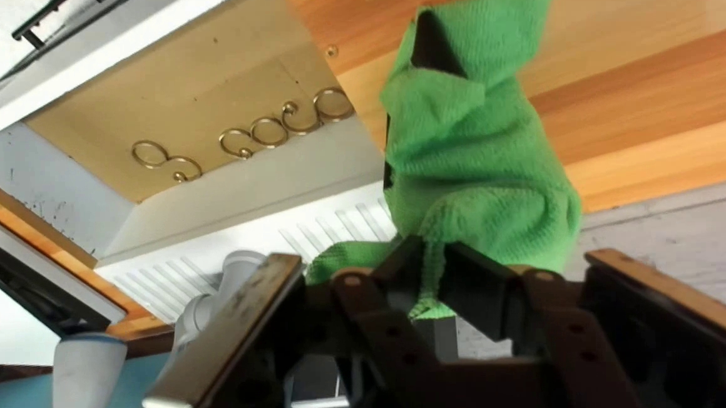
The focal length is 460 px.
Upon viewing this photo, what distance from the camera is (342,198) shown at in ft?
1.141

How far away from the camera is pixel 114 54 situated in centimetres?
28.5

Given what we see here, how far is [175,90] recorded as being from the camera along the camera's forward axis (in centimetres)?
40.0

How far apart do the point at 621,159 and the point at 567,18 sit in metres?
0.104

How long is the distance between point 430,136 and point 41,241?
16.29 inches

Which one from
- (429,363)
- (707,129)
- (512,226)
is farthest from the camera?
(707,129)

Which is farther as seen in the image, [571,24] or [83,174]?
[83,174]

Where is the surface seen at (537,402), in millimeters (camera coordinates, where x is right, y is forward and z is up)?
(31, 82, -36)

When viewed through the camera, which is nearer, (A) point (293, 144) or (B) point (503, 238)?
(B) point (503, 238)

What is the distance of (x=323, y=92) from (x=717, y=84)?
0.270 m

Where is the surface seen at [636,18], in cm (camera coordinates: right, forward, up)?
(13.8, 23.5, 9.4)

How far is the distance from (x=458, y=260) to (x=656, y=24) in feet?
0.611

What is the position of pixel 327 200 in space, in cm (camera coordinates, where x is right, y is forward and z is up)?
(-2.8, 35.1, 0.3)

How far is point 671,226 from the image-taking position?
29.0 centimetres

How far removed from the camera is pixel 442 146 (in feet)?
0.618

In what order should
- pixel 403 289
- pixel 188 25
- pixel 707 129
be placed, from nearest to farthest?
pixel 403 289 < pixel 707 129 < pixel 188 25

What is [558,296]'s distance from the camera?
11.7 cm

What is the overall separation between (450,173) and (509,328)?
0.093 meters

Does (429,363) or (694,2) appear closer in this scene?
(429,363)

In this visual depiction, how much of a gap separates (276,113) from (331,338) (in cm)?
33.3

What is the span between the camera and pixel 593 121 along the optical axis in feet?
0.909

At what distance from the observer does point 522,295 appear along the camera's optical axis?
11.7 centimetres

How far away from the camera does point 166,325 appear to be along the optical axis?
517 mm
